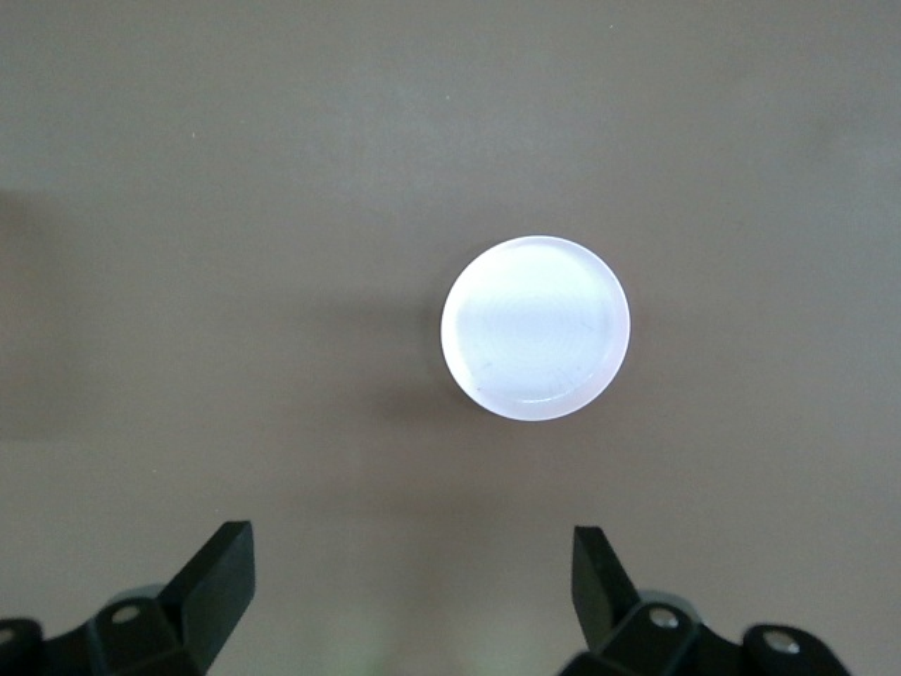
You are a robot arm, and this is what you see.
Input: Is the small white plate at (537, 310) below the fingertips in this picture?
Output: no
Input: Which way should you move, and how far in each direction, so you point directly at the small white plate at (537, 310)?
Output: right 3.8 inches; up 1.8 inches
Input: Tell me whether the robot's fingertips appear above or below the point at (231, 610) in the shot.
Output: above
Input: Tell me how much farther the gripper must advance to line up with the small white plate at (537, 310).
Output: approximately 15.3 inches
